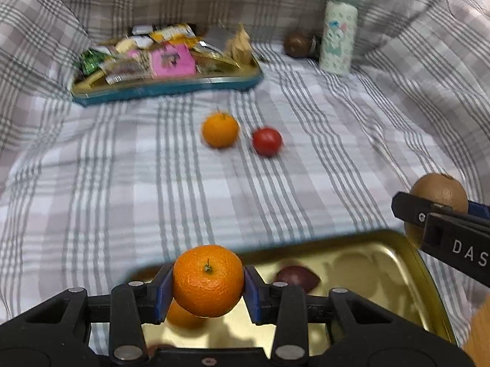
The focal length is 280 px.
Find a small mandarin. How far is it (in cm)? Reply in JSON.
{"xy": [208, 281], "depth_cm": 12.6}
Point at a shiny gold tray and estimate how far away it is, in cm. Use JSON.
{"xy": [381, 262], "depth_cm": 25.6}
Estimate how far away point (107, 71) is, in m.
0.354
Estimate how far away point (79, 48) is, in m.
0.421
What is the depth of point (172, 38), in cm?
42.3
